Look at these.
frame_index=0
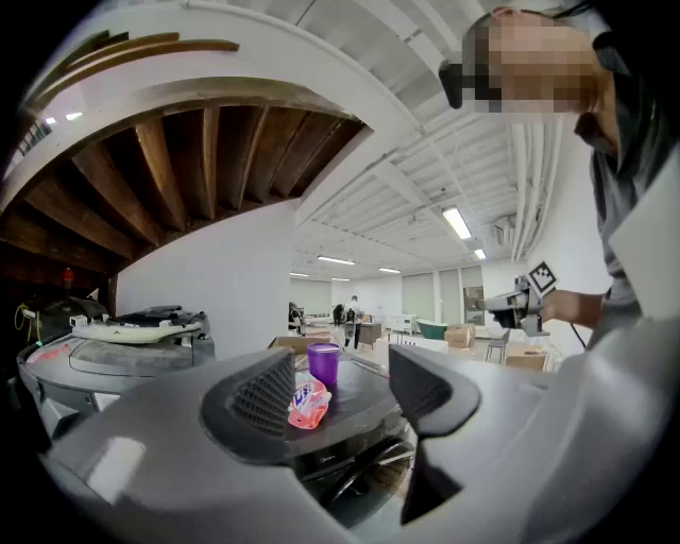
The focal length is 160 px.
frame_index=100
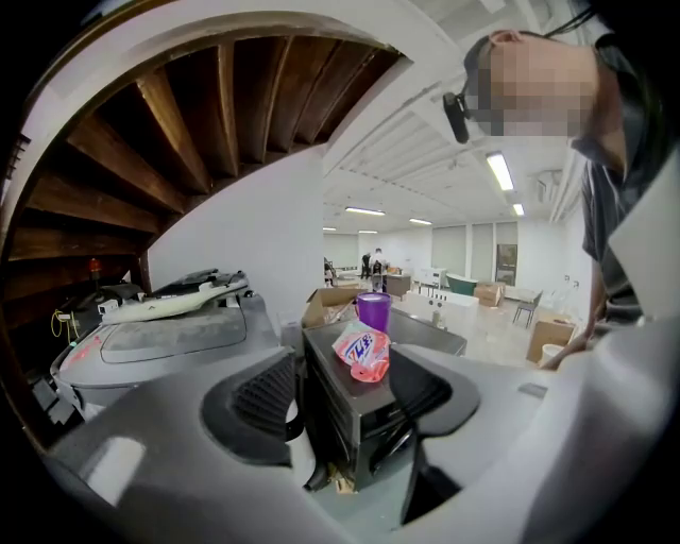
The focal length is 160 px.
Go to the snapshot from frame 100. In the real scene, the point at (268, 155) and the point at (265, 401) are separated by 1.78 m, point to point.
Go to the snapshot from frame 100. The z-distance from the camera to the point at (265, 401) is 0.07 m.
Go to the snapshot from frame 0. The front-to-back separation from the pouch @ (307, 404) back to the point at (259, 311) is 1.07 m.
